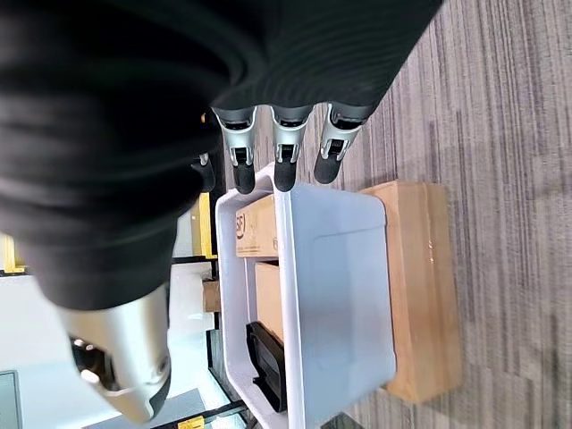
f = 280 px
Operator: How far away does the spot at [541, 88] sit from the point where this was shot in mm?
Robot: 478 mm
Operator: Estimate how far from the lens the spot at [426, 347] is. Measure in mm.
Robot: 570 mm
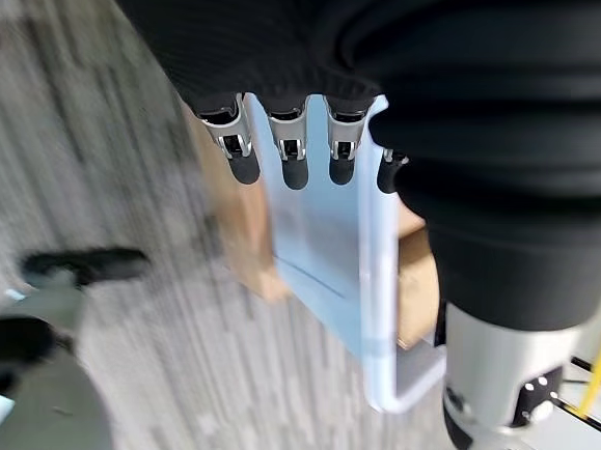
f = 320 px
Operator: How far away does the spot at [37, 400] sit from the point where this was shot in mm?
Robot: 227 mm
Operator: Estimate how far from the lens the spot at [174, 102] is. Measure in mm.
Robot: 555 mm
